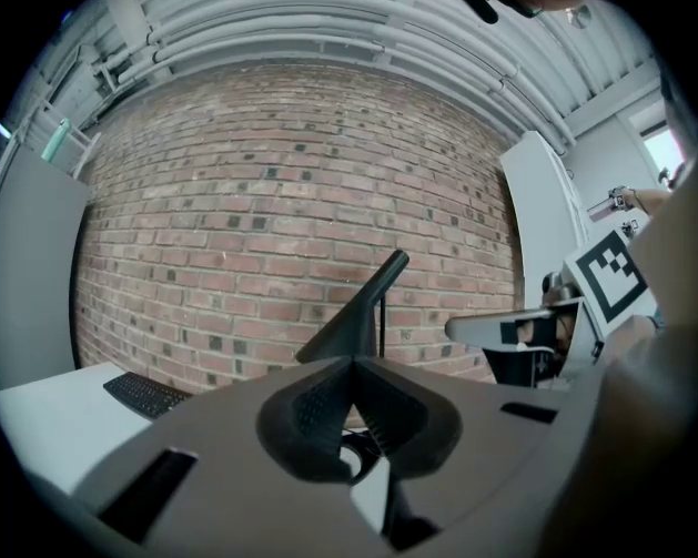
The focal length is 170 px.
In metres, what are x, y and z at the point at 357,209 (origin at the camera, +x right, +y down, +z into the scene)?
(0.027, -0.213, 0.485)

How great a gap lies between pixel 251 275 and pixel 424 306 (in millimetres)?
518

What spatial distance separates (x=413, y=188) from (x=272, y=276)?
0.548 m

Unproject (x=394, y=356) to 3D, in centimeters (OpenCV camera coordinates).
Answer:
(13.7, 23.5, 47.0)

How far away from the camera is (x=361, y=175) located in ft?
1.633

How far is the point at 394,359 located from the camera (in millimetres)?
470

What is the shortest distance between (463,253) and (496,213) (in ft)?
1.179

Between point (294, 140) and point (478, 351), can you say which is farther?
point (478, 351)

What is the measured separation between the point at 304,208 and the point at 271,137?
0.326 metres

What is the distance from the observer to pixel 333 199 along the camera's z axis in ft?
1.555

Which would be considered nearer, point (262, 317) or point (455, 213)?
point (262, 317)

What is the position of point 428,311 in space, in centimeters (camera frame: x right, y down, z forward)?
(25.5, 10.4, 50.2)

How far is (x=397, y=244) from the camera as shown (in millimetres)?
499

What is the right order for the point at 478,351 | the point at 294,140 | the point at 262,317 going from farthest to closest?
the point at 478,351 > the point at 294,140 > the point at 262,317

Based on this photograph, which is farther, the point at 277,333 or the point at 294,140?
the point at 294,140

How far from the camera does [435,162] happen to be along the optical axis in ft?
1.858

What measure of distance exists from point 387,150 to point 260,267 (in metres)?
0.604

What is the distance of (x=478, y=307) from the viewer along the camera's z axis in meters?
0.544

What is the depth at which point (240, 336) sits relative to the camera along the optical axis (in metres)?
0.397

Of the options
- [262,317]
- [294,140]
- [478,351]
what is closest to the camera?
[262,317]

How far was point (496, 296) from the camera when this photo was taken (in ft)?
1.867

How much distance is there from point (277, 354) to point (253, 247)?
0.298 metres

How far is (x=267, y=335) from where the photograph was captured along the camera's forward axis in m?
0.412
